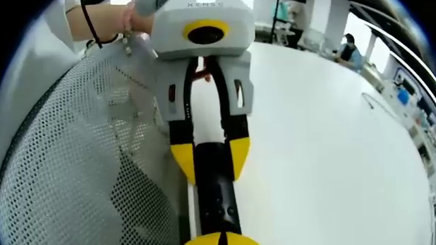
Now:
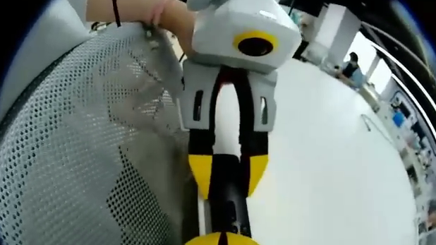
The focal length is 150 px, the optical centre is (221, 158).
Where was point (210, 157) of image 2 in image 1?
[190, 145]
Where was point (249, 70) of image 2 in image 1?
[219, 56]
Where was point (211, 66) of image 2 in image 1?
[179, 60]
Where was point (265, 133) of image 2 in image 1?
[243, 115]
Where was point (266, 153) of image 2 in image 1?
[247, 136]
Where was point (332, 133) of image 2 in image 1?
[330, 114]
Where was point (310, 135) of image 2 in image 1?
[305, 118]
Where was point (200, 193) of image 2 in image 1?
[189, 179]
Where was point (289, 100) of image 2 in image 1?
[282, 86]
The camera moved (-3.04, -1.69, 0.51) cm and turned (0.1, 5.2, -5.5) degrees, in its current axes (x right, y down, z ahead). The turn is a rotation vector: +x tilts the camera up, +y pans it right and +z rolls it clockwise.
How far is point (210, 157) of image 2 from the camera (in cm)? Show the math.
Same point in image 1: (190, 145)
Lens distortion: small
Without the rotation = (190, 145) rotated by (-0.1, -5.2, 5.5) degrees = (177, 141)
Parallax in x = 177 - 210 = -33 px
Pixels from centre = 177 - 221 = -44 px
Depth = (focal length × move right - pixels from centre × move ahead) / parallax = (150 × (-3.04) - (-44) × 0.51) / (-33) = (-456 - (-22.44)) / (-33) = -433.56 / (-33) = 13.1 cm
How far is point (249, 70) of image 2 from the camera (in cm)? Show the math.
Same point in image 1: (219, 56)
Lens distortion: too large to triangulate
Depth ≈ 11.8 cm
